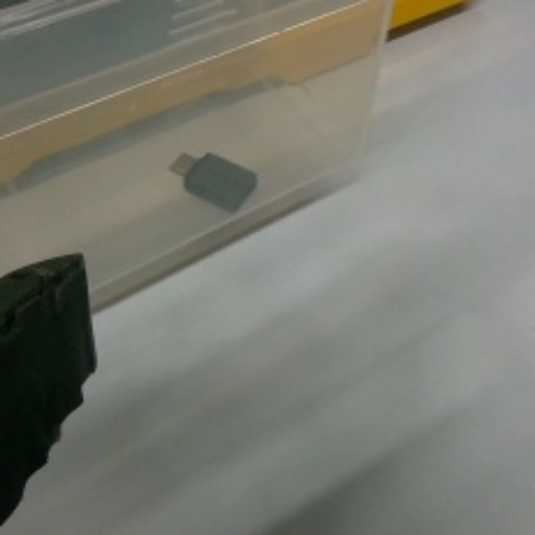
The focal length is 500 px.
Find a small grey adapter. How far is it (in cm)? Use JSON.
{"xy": [218, 181], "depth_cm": 14.9}
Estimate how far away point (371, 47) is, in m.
0.145
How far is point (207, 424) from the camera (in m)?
0.145
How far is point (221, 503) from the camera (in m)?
0.134
